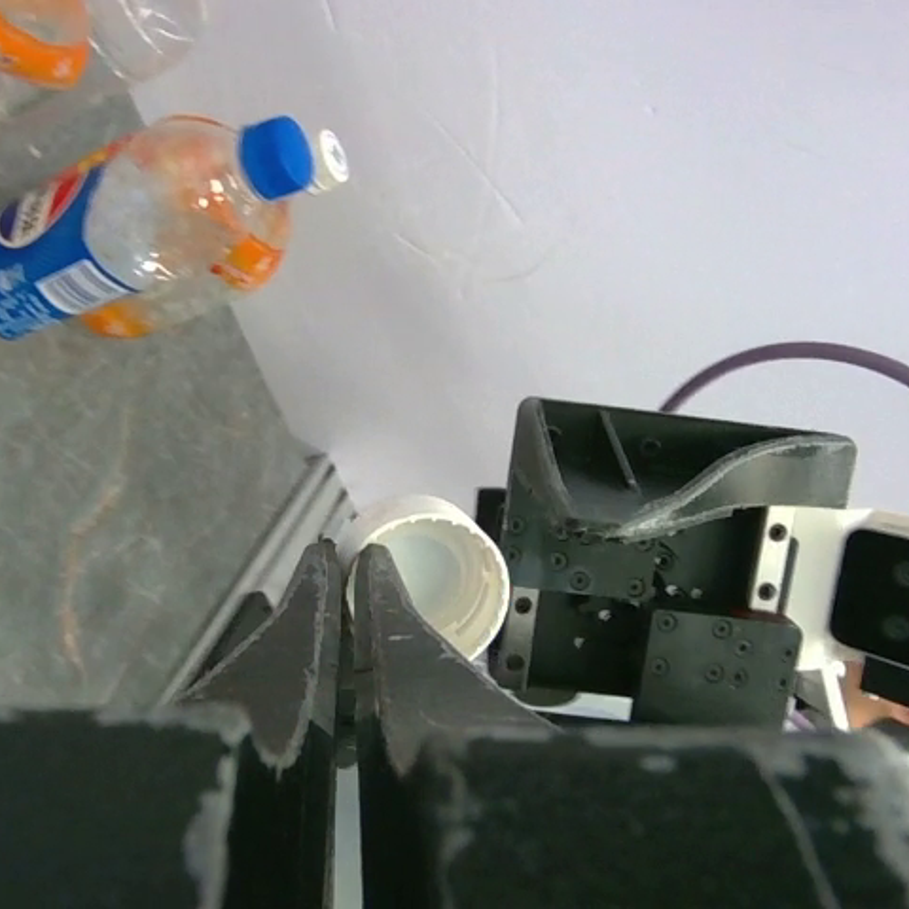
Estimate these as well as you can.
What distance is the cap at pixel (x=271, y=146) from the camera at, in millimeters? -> about 318 millimeters
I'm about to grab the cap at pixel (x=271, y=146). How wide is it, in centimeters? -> about 2.9 centimeters
